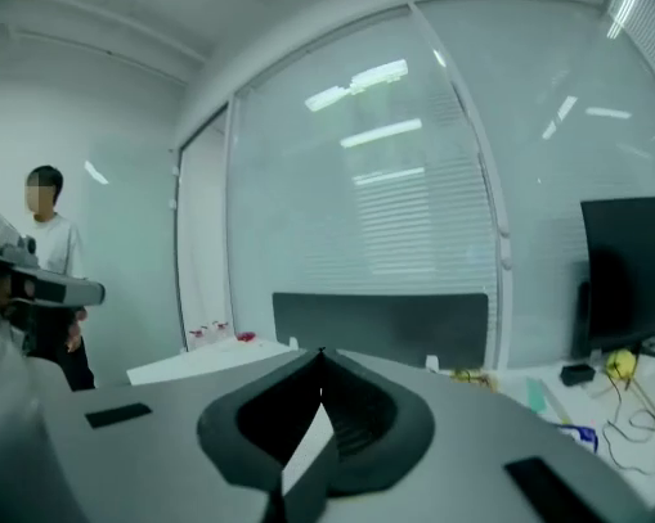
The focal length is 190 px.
Input: What's the camera depth reading for the point at (367, 269)?
Output: 67.2 centimeters
Input: What's the camera depth reading for the point at (346, 152)?
Output: 69.1 centimeters
Input: What's the camera depth reading for the point at (147, 247)?
Output: 129.0 centimeters
Input: What's the camera depth reading for the point at (332, 129)?
Output: 71.4 centimeters
